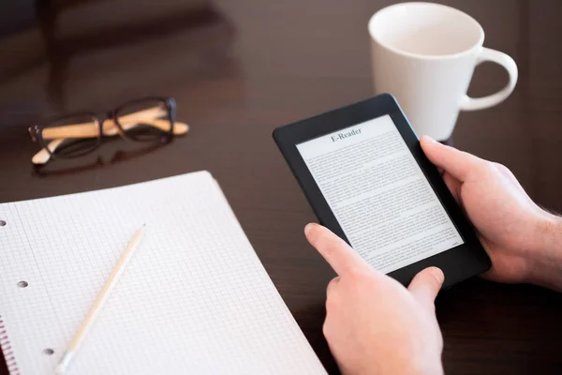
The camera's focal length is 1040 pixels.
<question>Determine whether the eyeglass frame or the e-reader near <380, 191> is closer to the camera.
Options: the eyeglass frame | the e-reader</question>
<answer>the e-reader</answer>
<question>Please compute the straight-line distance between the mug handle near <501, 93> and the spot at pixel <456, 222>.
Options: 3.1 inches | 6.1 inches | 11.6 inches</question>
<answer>6.1 inches</answer>
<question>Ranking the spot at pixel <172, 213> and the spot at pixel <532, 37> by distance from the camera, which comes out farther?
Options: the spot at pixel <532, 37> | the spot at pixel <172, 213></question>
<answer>the spot at pixel <532, 37></answer>
